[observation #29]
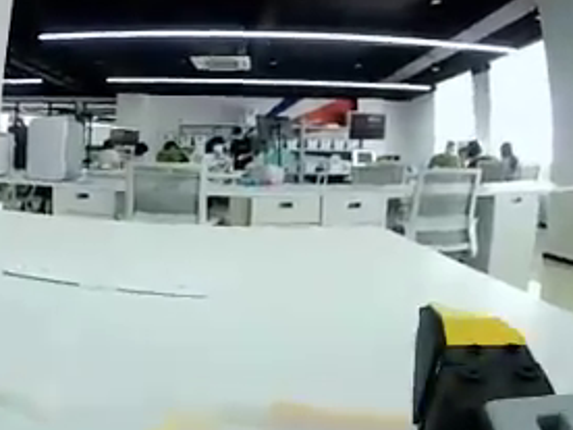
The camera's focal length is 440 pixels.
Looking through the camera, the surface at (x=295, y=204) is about 2.57 meters away.
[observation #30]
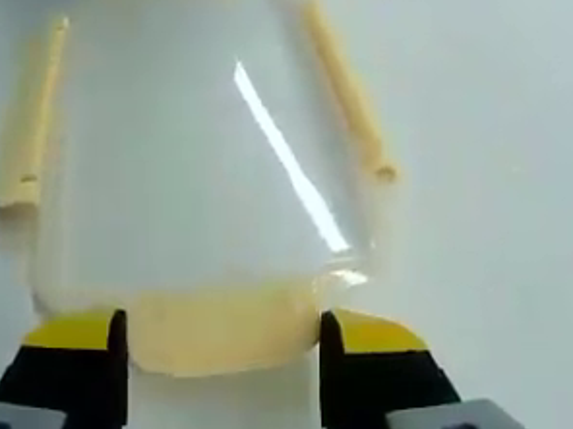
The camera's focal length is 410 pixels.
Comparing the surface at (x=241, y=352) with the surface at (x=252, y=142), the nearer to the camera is the surface at (x=241, y=352).
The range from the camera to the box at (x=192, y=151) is 0.17 meters.
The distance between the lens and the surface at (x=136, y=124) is 0.18 meters.
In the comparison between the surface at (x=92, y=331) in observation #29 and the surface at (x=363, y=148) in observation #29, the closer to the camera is the surface at (x=92, y=331) in observation #29.
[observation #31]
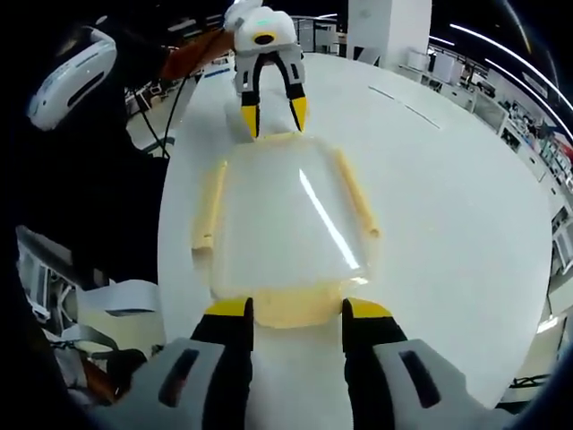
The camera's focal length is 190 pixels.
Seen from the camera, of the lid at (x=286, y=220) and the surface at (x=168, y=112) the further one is the surface at (x=168, y=112).
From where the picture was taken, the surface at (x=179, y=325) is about 0.12 meters away.
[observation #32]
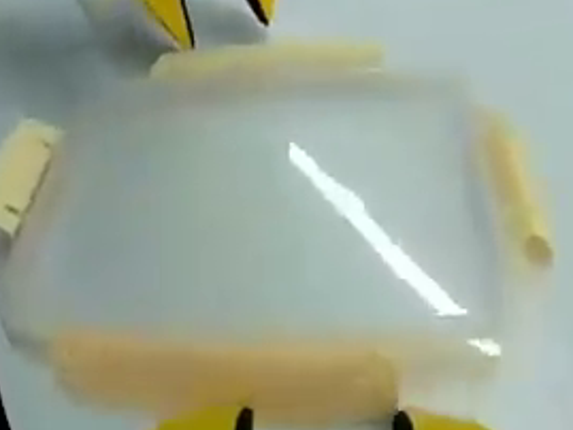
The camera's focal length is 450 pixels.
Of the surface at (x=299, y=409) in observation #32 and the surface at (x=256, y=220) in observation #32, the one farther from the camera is the surface at (x=256, y=220) in observation #32.
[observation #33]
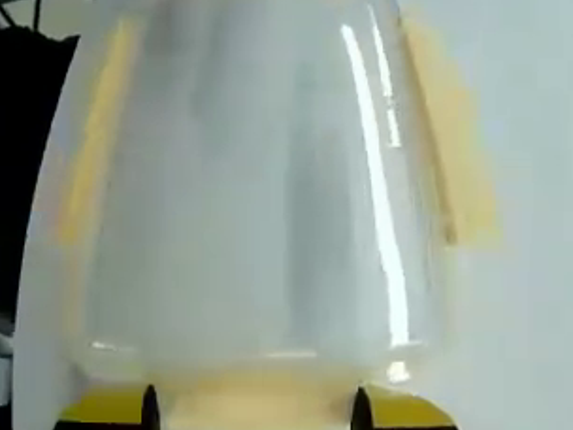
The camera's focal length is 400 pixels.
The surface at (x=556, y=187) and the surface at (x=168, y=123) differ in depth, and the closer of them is the surface at (x=168, y=123).
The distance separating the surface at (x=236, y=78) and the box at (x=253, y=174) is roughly 0.07 meters.
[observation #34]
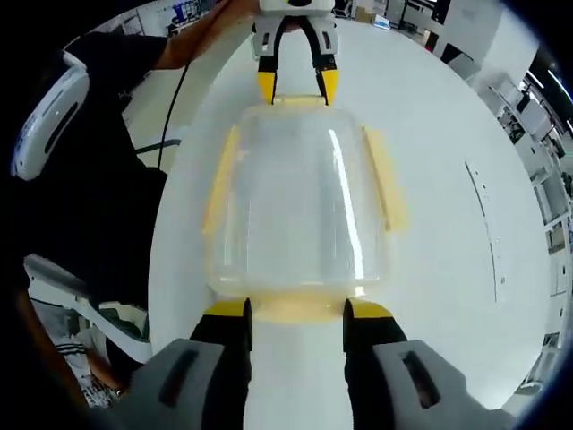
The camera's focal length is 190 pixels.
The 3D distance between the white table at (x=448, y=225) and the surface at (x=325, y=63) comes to 0.29 meters.
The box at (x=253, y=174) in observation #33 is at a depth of 0.22 meters.
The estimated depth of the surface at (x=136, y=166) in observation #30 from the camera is 0.17 meters.
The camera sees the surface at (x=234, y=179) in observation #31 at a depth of 0.22 meters.
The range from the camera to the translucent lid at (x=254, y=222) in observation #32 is 0.17 meters.
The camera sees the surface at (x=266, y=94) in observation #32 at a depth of 0.22 meters.
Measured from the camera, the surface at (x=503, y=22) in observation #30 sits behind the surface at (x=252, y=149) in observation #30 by 0.07 meters.
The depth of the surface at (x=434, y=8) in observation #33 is 0.32 meters.
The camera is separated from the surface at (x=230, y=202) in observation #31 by 0.20 meters.
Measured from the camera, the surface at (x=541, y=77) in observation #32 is 0.20 meters away.
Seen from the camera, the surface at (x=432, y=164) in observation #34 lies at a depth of 0.27 meters.
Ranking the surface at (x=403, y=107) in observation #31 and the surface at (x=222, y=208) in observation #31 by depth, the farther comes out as the surface at (x=403, y=107) in observation #31.
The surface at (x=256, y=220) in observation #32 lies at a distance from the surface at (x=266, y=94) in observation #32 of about 0.08 meters.
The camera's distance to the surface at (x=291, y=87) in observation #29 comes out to 5.45 meters.
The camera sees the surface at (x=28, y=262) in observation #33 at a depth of 0.23 meters.
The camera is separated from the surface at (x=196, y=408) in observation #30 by 0.13 meters.
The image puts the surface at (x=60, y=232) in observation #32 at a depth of 0.19 meters.
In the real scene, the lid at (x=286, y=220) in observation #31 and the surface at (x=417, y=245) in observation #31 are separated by 0.13 meters, point to point.
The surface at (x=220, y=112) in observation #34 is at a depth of 0.31 meters.
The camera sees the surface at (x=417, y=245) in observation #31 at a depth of 0.16 meters.
